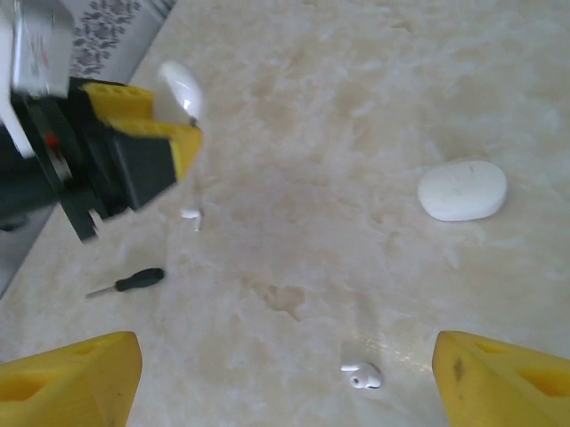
Operator: Can you estimate how wide the tiny white stemmed earbud at pixel (361, 376) actually is?
Robot: That'd be about 2.5 cm.
Operator: How far does the tiny white stemmed earbud at pixel (361, 376) lie from the point of view of this shot?
Robot: It's about 24.7 cm away.
